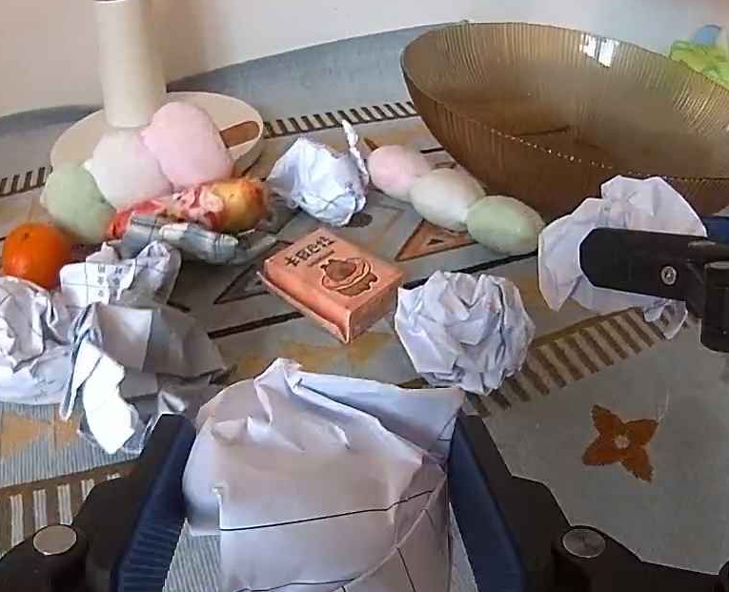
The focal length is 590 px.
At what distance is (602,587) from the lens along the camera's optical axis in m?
0.07

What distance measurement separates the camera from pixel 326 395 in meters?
0.11

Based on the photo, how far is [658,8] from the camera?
2.055 feet

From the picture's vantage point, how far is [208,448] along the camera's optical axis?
10.2 cm

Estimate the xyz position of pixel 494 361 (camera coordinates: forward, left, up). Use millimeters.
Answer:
(235, -53, -27)

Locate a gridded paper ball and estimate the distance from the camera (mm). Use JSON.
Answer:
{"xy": [322, 529], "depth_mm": 94}

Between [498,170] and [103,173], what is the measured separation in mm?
214

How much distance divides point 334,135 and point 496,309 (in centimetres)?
24.7

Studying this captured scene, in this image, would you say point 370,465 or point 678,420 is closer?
point 370,465

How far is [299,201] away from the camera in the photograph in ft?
1.07

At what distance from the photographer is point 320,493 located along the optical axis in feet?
0.32

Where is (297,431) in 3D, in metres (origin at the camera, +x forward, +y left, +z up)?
(0.105, 0.012, -0.025)

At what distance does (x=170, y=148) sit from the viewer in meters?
0.28

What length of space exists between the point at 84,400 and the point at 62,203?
0.507ft

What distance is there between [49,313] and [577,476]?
227 mm

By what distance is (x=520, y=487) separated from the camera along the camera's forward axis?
90 millimetres

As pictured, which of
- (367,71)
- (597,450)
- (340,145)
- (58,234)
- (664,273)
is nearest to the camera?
(664,273)

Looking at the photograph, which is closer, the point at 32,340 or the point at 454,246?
the point at 32,340
